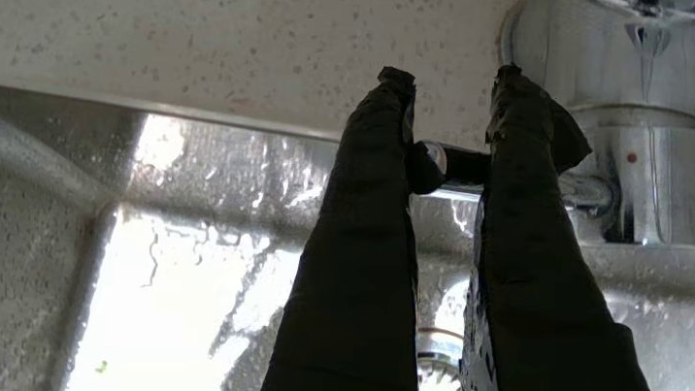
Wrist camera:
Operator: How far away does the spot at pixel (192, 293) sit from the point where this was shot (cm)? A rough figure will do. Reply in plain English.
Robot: The range from the camera to the spot at pixel (192, 293) is 42 cm.
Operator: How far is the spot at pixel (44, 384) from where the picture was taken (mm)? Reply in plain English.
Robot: The spot at pixel (44, 384) lies at roughly 392 mm from the camera.
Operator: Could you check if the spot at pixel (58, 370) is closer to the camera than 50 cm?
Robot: Yes
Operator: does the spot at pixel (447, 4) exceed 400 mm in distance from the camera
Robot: No
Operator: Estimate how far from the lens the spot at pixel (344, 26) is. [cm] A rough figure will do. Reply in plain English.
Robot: The range from the camera to the spot at pixel (344, 26) is 23 cm.
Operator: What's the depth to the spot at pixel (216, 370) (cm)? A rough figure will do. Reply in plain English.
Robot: Relative to the camera, the spot at pixel (216, 370) sits at a depth of 42 cm.
